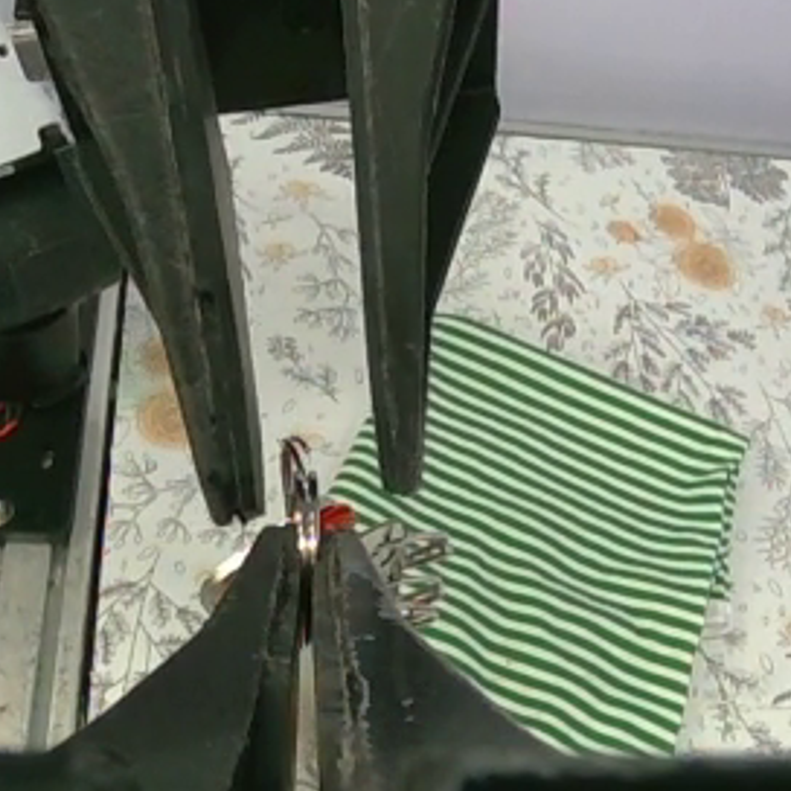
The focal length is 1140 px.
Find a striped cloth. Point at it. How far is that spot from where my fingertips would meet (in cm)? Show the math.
Where the fingertips would meet: pixel (313, 551), depth ~ 14.9 cm
Striped cloth: pixel (583, 495), depth ~ 58.1 cm
Ahead = object depth - fingertip depth = 58.1 - 14.9 = 43.2 cm
Right of the fingertips ~ 13.5 cm
Down from the fingertips ~ 2.6 cm
Distance = sqrt(ahead**2 + right**2 + down**2) = sqrt(43.2**2 + 13.5**2 + 2.6**2) = 45.3 cm
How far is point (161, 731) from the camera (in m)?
0.081
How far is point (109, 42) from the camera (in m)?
0.134
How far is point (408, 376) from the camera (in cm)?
14.4
